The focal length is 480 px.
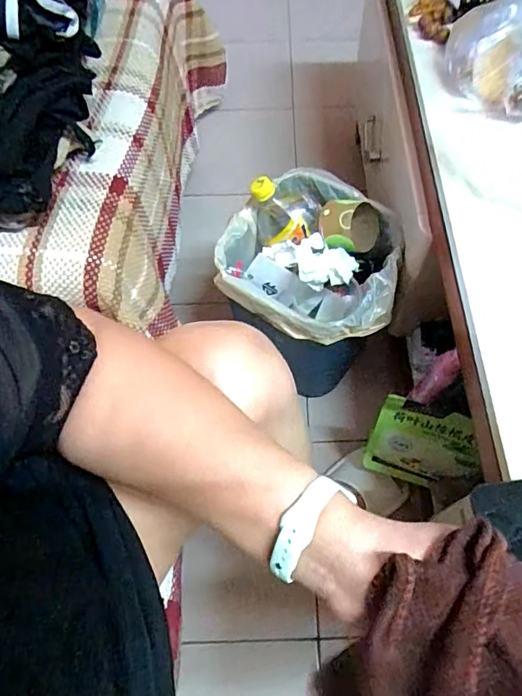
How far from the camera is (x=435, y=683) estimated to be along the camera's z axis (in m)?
0.226

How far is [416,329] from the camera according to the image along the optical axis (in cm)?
76.2

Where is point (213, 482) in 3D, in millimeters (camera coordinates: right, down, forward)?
(-28, 81, 292)

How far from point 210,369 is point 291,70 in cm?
122.1

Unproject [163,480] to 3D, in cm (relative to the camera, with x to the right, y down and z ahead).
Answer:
(-6.0, 8.2, 30.4)

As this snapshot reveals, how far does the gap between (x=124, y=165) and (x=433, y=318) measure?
1.647 ft

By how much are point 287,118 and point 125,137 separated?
2.187 feet

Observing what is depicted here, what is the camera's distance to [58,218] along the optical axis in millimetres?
613

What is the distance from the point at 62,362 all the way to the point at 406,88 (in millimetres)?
678

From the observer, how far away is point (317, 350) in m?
0.824

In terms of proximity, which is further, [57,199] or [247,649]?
[247,649]

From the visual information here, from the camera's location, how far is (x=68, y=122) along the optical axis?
623 millimetres

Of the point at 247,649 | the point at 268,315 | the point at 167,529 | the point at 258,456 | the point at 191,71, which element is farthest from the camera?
the point at 191,71

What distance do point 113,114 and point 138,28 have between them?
217 mm

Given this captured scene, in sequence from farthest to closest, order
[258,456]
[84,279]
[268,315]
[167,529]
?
[268,315] → [84,279] → [167,529] → [258,456]

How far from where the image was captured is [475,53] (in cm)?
56.8

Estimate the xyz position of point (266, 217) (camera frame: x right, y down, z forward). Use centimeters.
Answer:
(1.0, -20.6, 76.4)

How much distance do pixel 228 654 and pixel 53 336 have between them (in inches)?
24.84

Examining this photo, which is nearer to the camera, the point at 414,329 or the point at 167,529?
the point at 167,529

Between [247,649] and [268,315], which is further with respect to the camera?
[247,649]

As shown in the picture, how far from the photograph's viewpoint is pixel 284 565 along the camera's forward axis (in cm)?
28.0

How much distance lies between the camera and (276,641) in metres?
0.714

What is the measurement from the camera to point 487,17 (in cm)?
56.8
